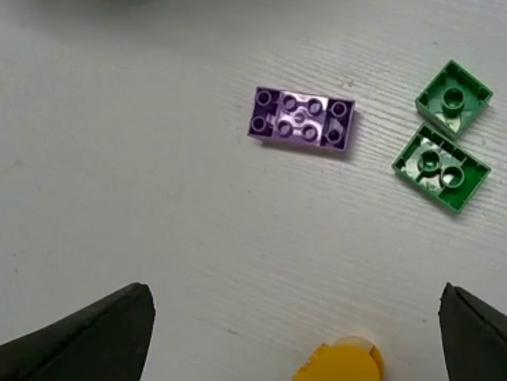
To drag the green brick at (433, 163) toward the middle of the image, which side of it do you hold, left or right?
Left
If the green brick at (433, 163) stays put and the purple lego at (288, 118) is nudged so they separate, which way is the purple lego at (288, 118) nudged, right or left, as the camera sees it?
Left
